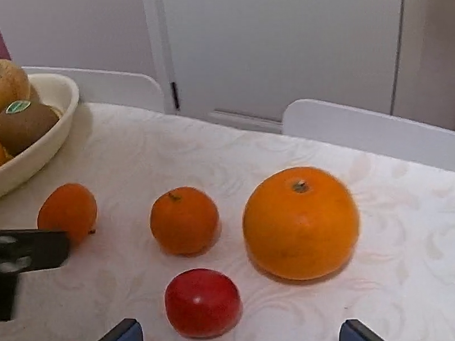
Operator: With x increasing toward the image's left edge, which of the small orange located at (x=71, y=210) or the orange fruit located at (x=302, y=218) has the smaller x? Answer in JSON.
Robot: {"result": "the orange fruit"}
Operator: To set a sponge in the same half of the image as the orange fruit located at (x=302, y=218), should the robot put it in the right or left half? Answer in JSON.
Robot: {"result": "right"}
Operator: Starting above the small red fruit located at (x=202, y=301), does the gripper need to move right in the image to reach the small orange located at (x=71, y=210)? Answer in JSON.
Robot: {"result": "no"}
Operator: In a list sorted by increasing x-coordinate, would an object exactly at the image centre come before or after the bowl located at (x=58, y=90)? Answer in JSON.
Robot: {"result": "after"}
